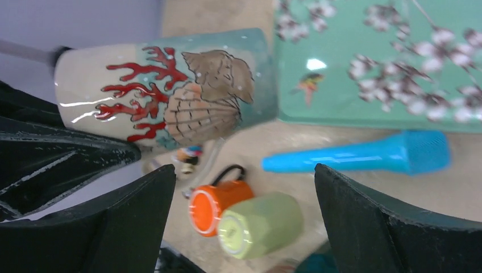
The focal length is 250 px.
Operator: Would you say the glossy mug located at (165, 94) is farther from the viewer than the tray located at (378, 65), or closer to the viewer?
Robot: Closer.
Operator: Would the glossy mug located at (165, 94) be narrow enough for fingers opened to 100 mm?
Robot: Yes.
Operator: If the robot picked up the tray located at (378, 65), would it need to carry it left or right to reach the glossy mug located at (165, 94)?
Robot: Left.
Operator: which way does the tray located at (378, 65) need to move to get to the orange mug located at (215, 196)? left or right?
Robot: Left.
